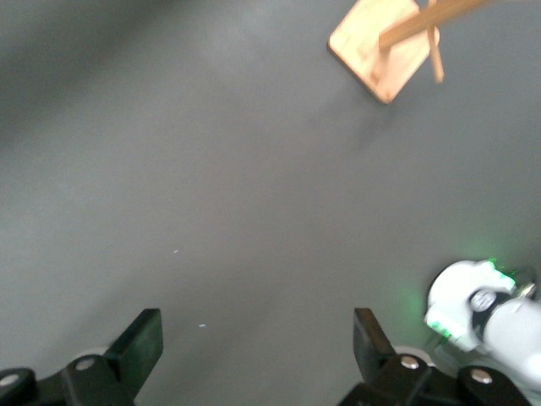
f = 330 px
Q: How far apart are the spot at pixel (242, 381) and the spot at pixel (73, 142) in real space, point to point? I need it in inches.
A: 22.1 in
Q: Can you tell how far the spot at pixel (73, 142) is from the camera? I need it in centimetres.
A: 52.7 cm
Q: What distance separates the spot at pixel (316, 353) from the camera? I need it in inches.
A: 27.7 in
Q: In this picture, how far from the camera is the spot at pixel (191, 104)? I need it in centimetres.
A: 54.9 cm
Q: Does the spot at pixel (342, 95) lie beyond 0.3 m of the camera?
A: yes
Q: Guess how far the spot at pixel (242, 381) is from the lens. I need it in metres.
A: 0.683 m
